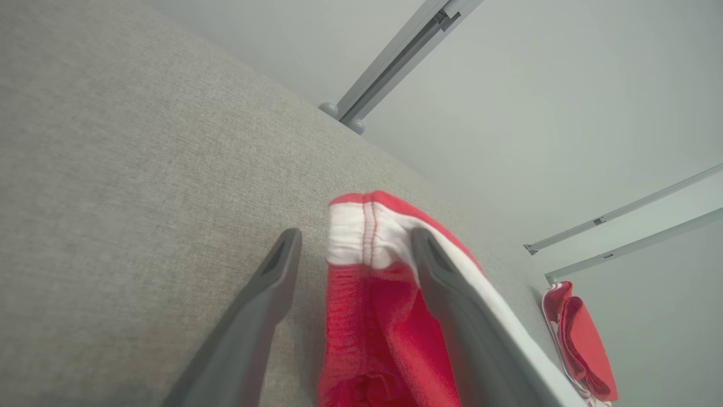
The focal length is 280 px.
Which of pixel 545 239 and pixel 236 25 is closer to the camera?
pixel 236 25

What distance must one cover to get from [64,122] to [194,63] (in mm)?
96

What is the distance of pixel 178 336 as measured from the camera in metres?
0.099

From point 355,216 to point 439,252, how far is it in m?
0.032

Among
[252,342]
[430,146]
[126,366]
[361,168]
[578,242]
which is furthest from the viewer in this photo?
[578,242]

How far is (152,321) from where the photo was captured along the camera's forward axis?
0.096 meters

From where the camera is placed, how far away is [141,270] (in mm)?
102

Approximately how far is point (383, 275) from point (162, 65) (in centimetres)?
17.8

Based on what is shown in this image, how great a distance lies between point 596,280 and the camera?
3.275 feet

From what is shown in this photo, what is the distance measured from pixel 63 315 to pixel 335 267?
0.284 ft

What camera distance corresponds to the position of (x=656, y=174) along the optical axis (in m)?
0.823

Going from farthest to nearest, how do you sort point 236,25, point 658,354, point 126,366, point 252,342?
point 658,354
point 236,25
point 126,366
point 252,342

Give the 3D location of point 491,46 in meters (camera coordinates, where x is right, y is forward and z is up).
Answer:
(0.236, 0.491, 0.310)

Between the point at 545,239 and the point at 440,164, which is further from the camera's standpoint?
the point at 545,239

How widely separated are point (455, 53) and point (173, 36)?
0.470 meters

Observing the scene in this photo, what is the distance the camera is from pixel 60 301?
83 mm

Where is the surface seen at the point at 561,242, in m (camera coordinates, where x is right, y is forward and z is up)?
(0.816, 1.112, -0.102)

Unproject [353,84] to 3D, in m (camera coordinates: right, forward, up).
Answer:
(-0.014, 0.526, 0.253)

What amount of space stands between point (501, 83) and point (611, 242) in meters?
0.861

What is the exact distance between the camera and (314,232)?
170 mm

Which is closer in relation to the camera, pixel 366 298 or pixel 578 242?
pixel 366 298

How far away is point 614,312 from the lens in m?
0.934

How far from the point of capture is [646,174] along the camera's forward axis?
0.823 m
